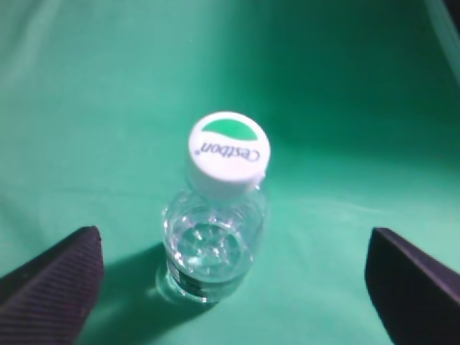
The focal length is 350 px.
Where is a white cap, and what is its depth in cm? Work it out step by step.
Pixel: (228, 146)
Opposite edges: (229, 111), (229, 198)
Apparent size = 198 − 111 = 87 px
True size ≈ 3.3 cm
Depth = focal length × true size ÷ apparent size = 350 × 3.3 ÷ 87 = 13.3 cm
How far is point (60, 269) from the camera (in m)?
0.093
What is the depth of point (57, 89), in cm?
37.5
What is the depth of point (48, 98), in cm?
36.8
